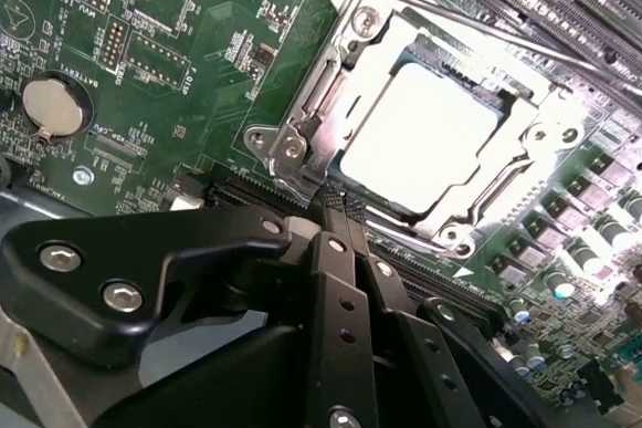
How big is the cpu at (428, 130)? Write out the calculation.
True size ≈ 4.3 cm
Opposite edges: (385, 197), (457, 86)
Size in the image = √((457 - 385)² + (197 - 86)²) = 132 px
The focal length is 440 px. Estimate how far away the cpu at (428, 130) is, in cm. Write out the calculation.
Depth = focal length × true size / size in the image = 440 × 4.3 / 132 = 14.3 cm
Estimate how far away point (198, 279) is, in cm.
10.0
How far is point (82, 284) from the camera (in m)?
0.07
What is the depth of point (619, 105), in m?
0.14
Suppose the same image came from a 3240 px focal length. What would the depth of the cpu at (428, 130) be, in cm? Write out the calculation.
Depth = focal length × true size / size in the image = 3240 × 4.3 / 132 = 105.5 cm
